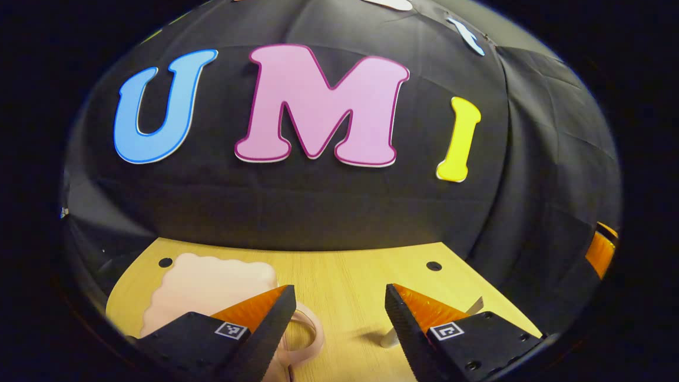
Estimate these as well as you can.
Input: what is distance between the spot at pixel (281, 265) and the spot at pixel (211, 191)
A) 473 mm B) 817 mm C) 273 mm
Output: C
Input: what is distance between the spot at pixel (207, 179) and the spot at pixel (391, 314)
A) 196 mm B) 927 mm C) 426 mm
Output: C
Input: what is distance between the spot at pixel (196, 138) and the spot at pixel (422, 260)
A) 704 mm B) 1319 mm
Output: A
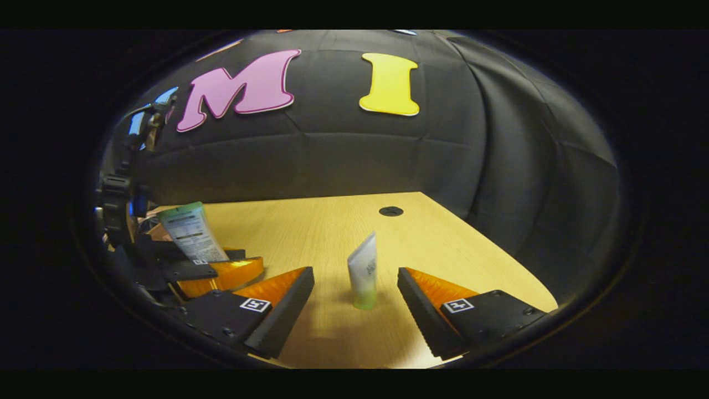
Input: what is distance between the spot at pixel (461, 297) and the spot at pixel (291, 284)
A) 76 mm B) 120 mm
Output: B
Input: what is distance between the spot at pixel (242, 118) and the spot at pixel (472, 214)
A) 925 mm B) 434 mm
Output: A
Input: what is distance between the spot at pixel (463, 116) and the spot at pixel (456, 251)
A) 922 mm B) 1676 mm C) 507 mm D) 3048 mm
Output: C
